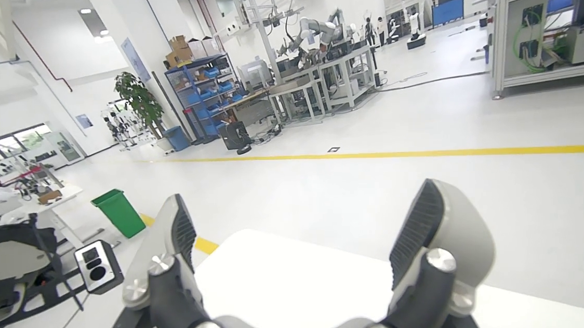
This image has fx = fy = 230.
### Which way, right or left, should you tell someone standing behind the camera and facing the same way to turn so the leafy plant is straight ahead?
[a] left
[b] right
a

### Suppose the robot wants the leafy plant dead centre in its view. Should it rotate the camera right or left?
[a] right
[b] left
b

